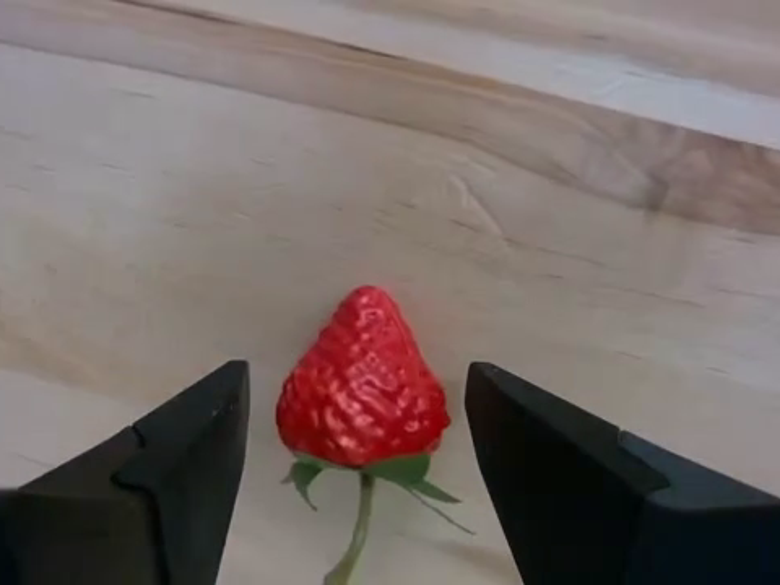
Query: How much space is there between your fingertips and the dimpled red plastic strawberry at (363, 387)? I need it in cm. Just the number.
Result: 1.7
